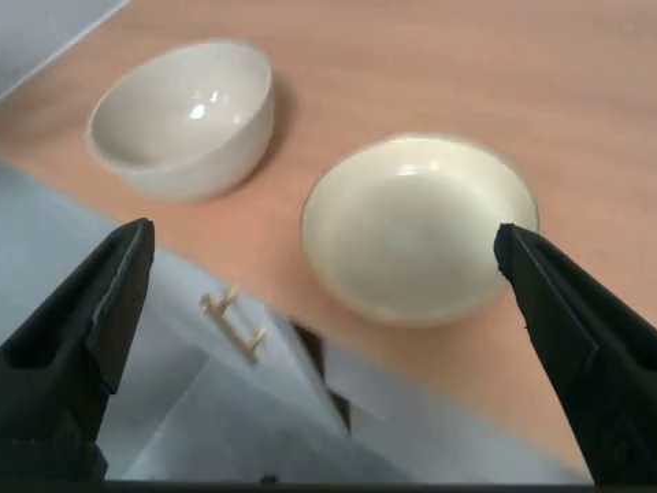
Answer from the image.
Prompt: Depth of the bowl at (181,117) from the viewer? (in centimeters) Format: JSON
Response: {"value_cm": 38.8}

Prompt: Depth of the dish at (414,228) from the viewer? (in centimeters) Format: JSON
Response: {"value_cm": 29.7}

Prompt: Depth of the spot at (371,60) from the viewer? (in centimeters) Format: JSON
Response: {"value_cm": 42.6}

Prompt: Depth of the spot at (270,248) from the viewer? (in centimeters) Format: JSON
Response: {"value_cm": 30.1}

